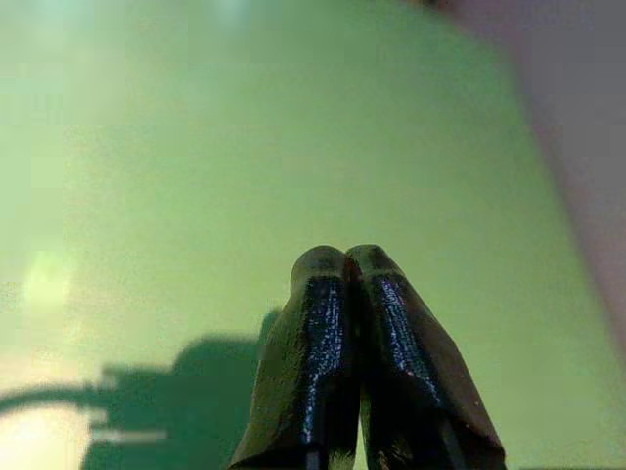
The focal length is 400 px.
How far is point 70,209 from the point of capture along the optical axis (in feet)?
0.490

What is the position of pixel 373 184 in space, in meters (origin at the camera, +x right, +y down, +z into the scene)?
(0.035, -0.028, 0.231)

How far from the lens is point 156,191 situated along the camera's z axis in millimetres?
169

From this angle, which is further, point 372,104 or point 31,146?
point 372,104

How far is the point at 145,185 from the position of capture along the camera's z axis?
168mm

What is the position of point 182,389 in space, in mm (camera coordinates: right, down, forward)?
(-45, 53, 134)

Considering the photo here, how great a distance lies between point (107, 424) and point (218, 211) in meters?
0.091

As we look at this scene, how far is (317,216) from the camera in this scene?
199mm

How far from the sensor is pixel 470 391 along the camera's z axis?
0.212 ft

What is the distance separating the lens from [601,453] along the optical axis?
19.6 centimetres

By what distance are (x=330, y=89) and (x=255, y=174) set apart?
0.102 metres

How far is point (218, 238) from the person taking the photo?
0.556 ft

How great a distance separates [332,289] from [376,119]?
0.218 metres

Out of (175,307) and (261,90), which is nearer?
(175,307)

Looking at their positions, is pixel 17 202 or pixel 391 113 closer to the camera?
pixel 17 202

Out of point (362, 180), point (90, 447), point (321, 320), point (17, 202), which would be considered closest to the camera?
point (321, 320)

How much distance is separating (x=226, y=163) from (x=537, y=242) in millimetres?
220

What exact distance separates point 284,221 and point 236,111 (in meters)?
0.072

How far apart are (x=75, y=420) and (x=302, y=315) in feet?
0.314

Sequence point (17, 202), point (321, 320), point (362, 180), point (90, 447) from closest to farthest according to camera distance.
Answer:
point (321, 320) → point (90, 447) → point (17, 202) → point (362, 180)

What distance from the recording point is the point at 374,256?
0.086m

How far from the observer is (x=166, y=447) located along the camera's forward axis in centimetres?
12.3

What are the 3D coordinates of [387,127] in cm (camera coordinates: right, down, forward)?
(5.1, -7.2, 26.8)
